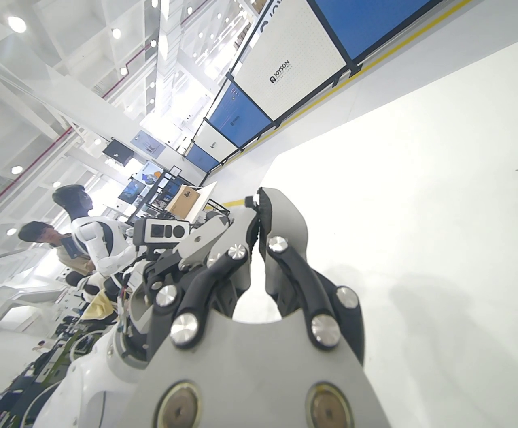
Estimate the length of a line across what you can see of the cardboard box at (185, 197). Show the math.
True size ≈ 29.5 cm
Edges: (174, 214), (192, 188)
Apparent size = √((192 − 174)² + (214 − 188)²) = 32 px
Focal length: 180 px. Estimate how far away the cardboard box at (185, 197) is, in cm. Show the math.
Distance from the camera = focal length × true size / apparent size = 180 × 29.5 / 32 = 165.9 cm
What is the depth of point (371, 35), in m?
1.710
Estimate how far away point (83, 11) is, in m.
2.882
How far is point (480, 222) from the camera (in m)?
0.180
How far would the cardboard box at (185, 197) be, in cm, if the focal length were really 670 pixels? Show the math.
Distance from the camera = focal length × true size / apparent size = 670 × 29.5 / 32 = 617.7 cm
